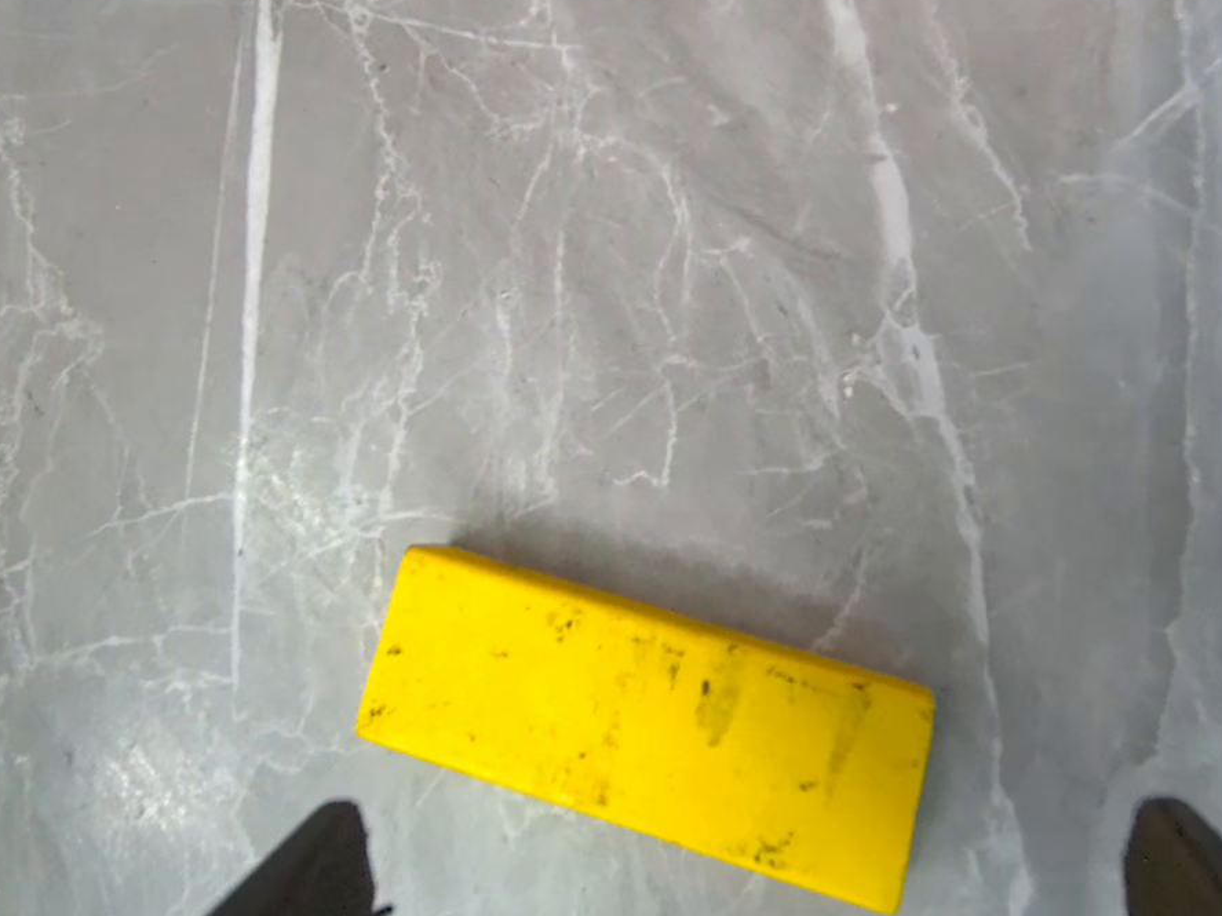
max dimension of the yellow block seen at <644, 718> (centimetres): 8.9
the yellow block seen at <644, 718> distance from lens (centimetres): 14.6
